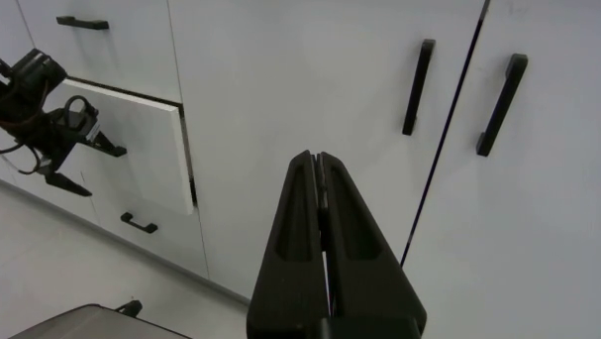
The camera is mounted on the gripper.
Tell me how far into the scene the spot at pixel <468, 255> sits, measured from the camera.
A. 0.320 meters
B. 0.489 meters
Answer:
B
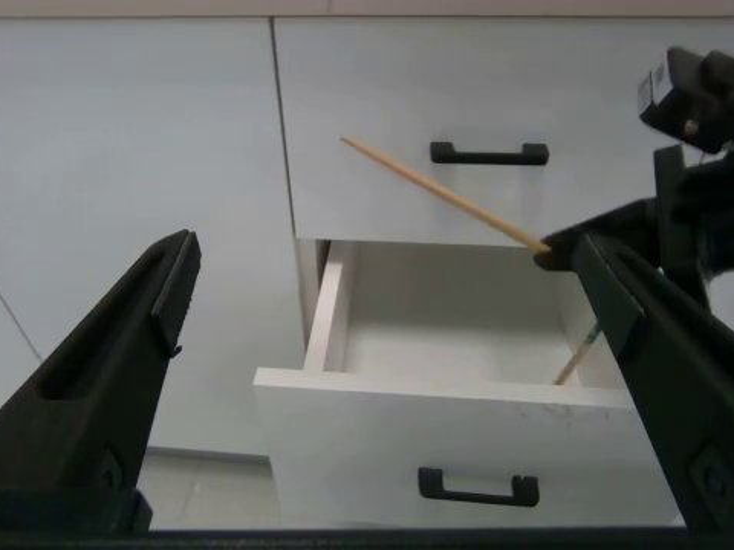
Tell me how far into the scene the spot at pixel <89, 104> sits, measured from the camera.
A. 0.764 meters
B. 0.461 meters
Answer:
B
